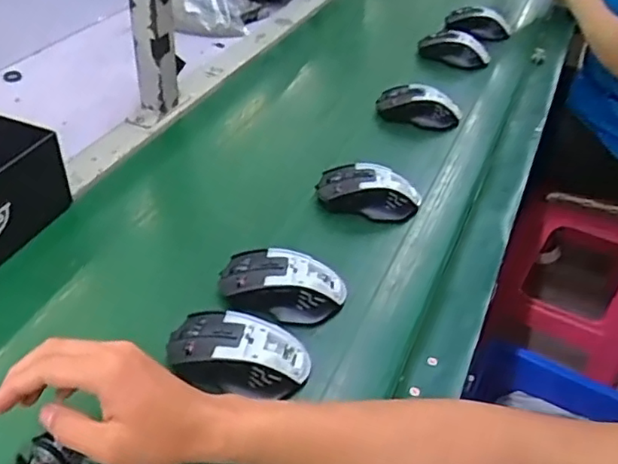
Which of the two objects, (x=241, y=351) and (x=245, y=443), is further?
(x=241, y=351)

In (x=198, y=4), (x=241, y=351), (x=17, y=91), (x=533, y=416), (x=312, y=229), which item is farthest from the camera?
(x=198, y=4)

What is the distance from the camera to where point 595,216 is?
46.85 inches

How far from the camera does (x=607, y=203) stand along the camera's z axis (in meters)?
1.19

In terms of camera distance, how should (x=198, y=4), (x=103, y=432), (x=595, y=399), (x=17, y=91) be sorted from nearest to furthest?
(x=103, y=432) → (x=17, y=91) → (x=198, y=4) → (x=595, y=399)

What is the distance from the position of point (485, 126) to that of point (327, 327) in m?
0.43

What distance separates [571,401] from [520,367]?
5.06 inches

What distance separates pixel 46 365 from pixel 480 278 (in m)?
0.42

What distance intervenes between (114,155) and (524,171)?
1.672 feet

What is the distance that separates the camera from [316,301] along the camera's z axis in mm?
544

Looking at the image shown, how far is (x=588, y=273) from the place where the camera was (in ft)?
5.25

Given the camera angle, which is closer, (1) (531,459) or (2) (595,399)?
(1) (531,459)

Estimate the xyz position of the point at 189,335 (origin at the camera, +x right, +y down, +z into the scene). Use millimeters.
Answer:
(-99, 86, 492)

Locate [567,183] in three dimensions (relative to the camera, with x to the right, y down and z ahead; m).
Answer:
(0.507, -0.095, 1.194)

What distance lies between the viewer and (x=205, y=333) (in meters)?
0.49

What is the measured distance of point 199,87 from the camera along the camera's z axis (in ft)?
2.83

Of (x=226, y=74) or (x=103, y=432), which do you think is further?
(x=226, y=74)

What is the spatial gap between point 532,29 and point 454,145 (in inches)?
20.07

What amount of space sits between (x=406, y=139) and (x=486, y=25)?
0.41 metres

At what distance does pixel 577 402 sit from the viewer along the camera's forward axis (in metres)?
1.16

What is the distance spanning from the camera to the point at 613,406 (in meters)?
1.16

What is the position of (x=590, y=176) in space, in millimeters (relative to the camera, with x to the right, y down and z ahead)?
(545, -107, 1182)

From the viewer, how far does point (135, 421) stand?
36.0 cm
